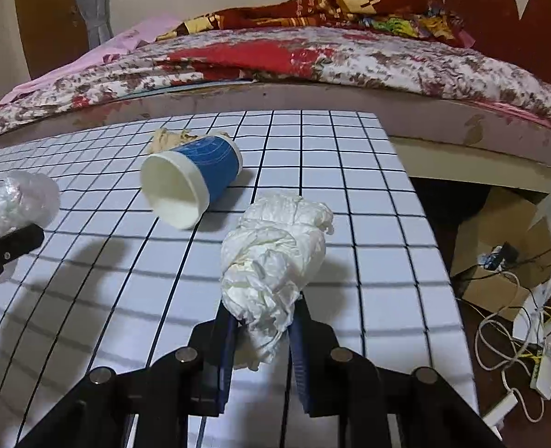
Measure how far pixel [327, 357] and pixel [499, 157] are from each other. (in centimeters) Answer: 72.5 cm
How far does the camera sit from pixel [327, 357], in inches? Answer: 3.0 in
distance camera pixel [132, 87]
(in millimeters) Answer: 484 mm
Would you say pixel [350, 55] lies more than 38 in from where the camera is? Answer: No
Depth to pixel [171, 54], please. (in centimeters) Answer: 48.4 cm
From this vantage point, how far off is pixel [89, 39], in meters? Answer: 1.439 m
